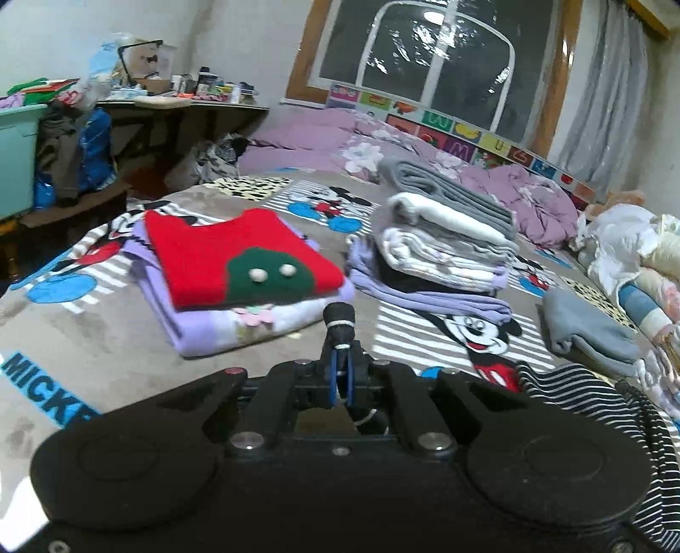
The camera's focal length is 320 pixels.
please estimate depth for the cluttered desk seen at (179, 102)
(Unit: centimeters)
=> The camera sees the cluttered desk seen at (179, 102) at a depth of 81.0 centimeters.
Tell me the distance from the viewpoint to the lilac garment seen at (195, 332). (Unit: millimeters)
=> Looking through the camera, the lilac garment seen at (195, 332) is about 244 millimeters away.
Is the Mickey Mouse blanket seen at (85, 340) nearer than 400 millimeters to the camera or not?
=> Yes.
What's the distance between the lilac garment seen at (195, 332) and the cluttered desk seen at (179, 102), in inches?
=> Straight-line distance, the lilac garment seen at (195, 332) to the cluttered desk seen at (179, 102): 36.0 inches.
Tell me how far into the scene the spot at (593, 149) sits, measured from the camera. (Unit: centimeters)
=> The z-distance from the camera to the spot at (593, 149) is 130.5 centimeters.
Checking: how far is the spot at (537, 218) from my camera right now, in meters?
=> The distance from the camera to the spot at (537, 218) is 1.243 meters.
